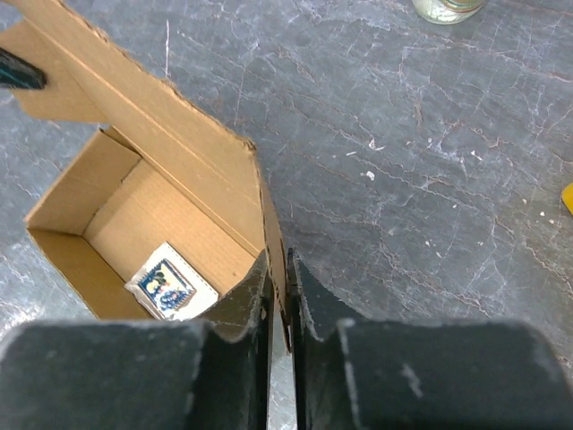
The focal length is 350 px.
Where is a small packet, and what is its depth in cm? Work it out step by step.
Pixel: (167, 287)
Edge pixels: (150, 312), (193, 269)
Apparent size = √((193 − 150)² + (312 − 269)²) = 61 px
Actual size ≈ 4.7 cm
Depth = focal length × actual size / apparent size = 350 × 4.7 / 61 = 27.0 cm
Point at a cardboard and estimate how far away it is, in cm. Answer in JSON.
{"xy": [112, 223], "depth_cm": 30.0}
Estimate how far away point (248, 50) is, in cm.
31.6
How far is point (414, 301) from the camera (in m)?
0.239
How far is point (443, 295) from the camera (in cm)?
23.6
